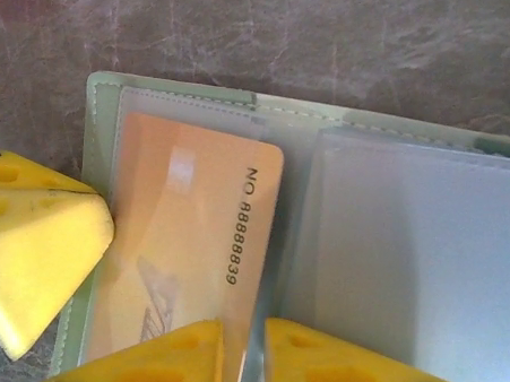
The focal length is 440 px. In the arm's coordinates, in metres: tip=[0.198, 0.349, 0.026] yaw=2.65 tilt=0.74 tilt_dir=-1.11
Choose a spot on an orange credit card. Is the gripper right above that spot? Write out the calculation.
Orange credit card: at (182, 234)
Where the gripper would land: (247, 338)
Error right in the picture ~ -0.018 m
Error up in the picture ~ 0.020 m
Picture right, in the arm's axes = (cos(yaw), sin(yaw)) = (cos(2.65), sin(2.65)) = (-0.882, 0.472)
Picture up, in the arm's axes = (-sin(yaw), cos(yaw)) = (-0.472, -0.882)
Move = error right * picture right + error up * picture up = -0.018 * (-0.882, 0.472) + 0.020 * (-0.472, -0.882) = (0.006, -0.026) m
Goal = tip + move = (0.198, 0.349) + (0.006, -0.026) = (0.204, 0.323) m
Distance to move = sqrt(0.006**2 + (-0.026)**2) = 0.027 m
Lined up (within 0.02 m)? 0.027 >= 0.02, so no
